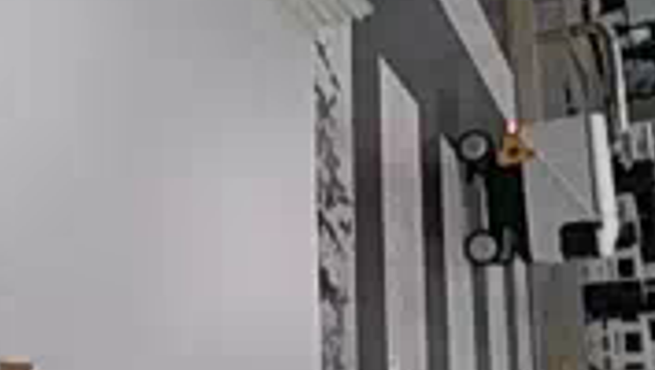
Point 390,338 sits 317.2 centimeters from the camera.
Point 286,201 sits 52.1 centimeters from the camera.
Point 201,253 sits 41.3 centimeters from the camera.
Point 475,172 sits 500.7 centimeters from the camera.
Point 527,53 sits 695.6 centimeters from the camera.
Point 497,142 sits 455.5 centimeters from the camera.
